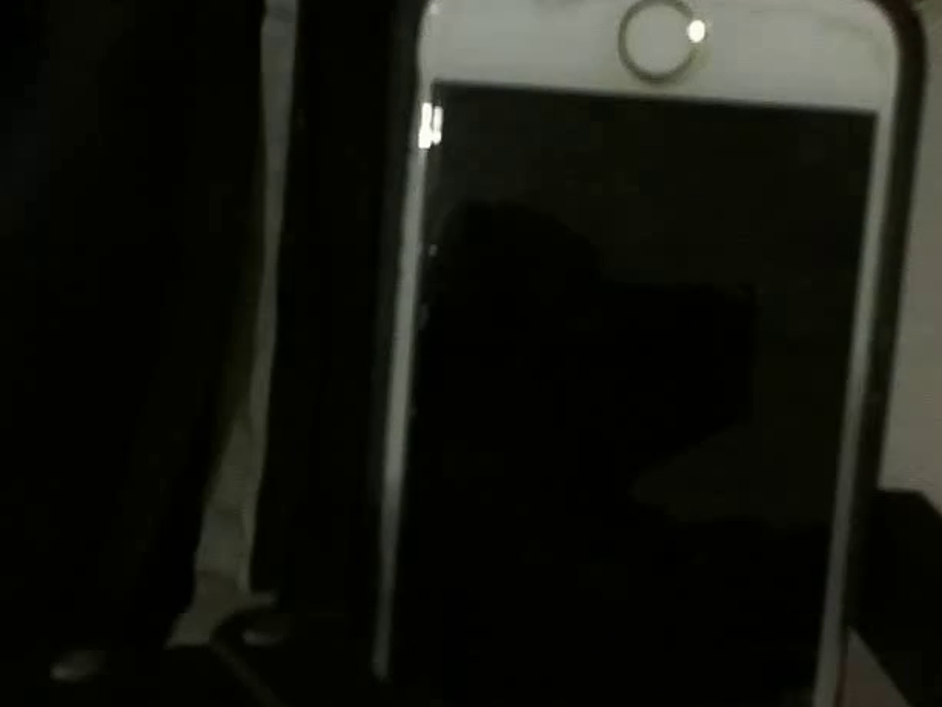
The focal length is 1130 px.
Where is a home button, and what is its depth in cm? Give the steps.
Position in the image: (660, 40)
Edge pixels: (627, 71), (690, 8)
Apparent span = sqrt((690 - 627)^2 + (71 - 8)^2) = 89 px
Real span: about 1.1 cm
Depth = focal length * real span / apparent span = 1130 * 1.1 / 89 = 14.0 cm
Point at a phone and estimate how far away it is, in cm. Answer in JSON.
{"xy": [640, 408], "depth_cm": 15.0}
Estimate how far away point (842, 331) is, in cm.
14.8
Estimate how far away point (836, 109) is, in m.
0.142
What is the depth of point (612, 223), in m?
0.145
